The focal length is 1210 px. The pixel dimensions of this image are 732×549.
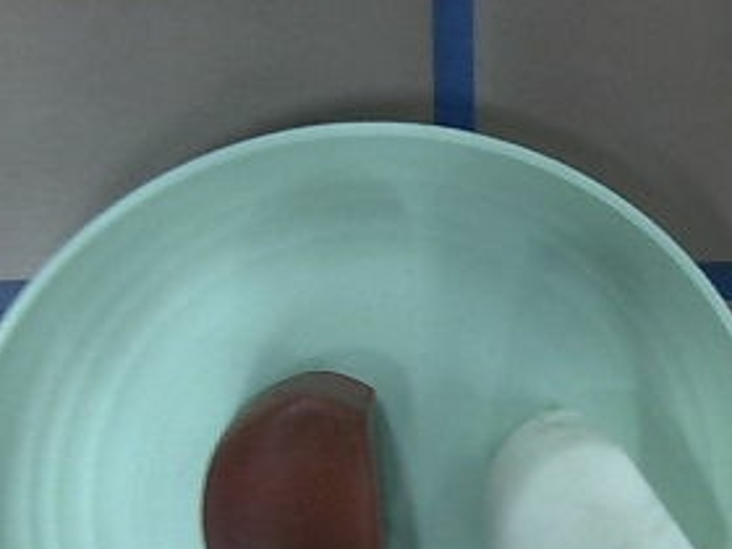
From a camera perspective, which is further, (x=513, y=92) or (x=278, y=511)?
(x=513, y=92)

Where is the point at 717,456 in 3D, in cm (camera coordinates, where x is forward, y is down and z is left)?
(29.2, 4.5, -8.7)

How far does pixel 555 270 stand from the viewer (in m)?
0.293

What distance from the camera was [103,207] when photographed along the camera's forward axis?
0.995ft

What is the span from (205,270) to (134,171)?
0.102ft

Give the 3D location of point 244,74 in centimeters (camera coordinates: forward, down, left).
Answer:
(29.6, -4.7, 2.8)

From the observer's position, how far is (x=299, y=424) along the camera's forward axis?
0.269m

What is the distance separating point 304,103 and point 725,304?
0.111 m

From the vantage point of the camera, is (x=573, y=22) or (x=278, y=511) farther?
(x=573, y=22)

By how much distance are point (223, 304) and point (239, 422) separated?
0.105 ft

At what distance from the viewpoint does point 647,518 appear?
27.1 centimetres

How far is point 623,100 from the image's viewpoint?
11.55 inches

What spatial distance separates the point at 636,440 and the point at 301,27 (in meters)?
0.130

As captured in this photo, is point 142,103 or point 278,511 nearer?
point 278,511

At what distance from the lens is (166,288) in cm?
29.0

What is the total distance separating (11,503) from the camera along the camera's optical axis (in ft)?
0.960

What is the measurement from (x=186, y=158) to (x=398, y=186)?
2.09 inches

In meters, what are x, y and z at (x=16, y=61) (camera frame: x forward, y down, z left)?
(0.298, -0.049, 0.081)

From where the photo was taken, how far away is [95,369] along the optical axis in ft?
0.956

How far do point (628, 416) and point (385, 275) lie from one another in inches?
2.79

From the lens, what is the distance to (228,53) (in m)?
0.296
